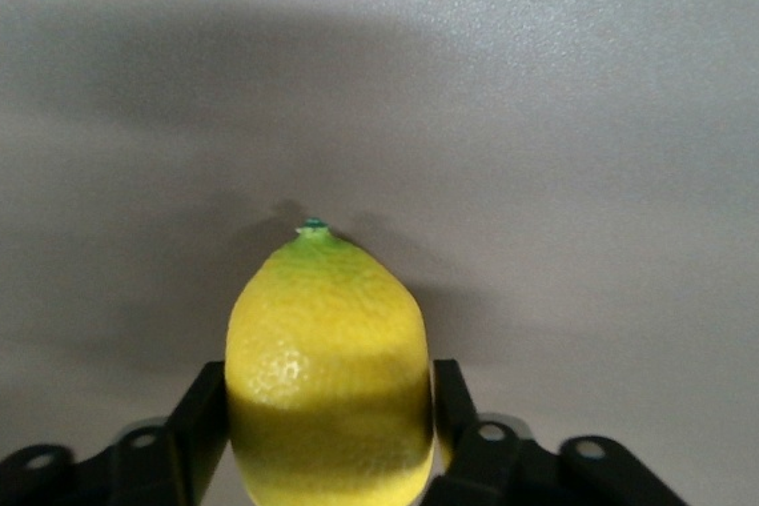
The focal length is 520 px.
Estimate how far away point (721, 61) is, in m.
0.154
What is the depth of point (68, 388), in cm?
19.0
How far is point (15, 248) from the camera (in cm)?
17.3
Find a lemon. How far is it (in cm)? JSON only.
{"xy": [326, 353], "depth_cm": 12.8}
